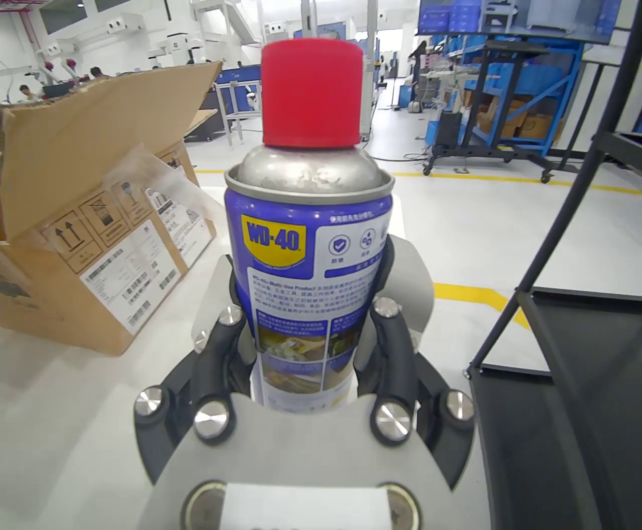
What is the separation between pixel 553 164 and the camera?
2.130 meters

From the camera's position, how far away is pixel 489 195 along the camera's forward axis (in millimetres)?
1904

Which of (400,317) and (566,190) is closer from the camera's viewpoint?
(400,317)

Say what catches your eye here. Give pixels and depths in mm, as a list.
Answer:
- blue spray can (308, 225): 69 mm

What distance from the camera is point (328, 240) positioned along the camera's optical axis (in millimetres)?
72

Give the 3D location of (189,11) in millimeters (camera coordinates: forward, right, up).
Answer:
(4510, -2485, 5021)

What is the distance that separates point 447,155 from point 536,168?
3.284 feet

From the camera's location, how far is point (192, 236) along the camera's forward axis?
14.16 inches

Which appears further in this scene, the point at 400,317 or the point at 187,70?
the point at 187,70

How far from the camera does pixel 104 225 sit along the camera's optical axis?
0.225m

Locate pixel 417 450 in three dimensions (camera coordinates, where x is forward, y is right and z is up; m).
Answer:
(0.054, 0.026, -0.047)

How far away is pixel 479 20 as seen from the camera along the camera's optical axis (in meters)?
1.601

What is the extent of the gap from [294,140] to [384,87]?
6.907m

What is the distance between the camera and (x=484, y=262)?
1292 millimetres

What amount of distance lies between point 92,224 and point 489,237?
1848 mm

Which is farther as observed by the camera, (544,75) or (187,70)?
(544,75)

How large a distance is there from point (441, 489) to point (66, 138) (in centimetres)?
24.4

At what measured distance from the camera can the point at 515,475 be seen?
21.75 inches
